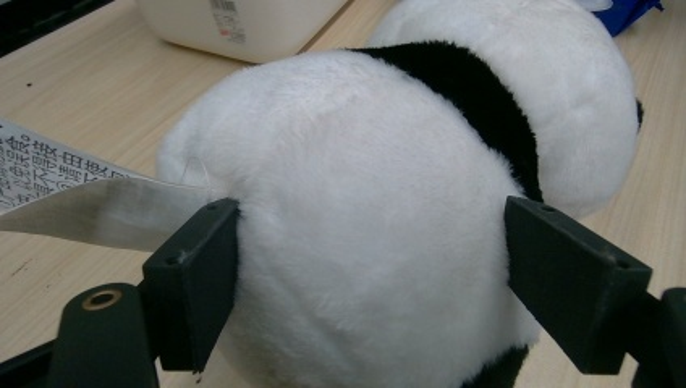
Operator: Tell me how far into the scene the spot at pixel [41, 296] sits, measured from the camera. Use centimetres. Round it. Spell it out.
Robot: Twenty centimetres.
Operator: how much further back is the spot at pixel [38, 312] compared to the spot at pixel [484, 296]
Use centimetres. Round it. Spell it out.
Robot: Eleven centimetres.
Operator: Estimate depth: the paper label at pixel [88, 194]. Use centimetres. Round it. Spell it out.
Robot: Nine centimetres.
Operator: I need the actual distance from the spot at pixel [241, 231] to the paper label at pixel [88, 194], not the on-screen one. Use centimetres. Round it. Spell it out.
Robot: Four centimetres.
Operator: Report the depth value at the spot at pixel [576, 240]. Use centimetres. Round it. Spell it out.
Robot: Seven centimetres.
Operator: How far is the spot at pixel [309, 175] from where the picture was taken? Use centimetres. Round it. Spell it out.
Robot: Eight centimetres.
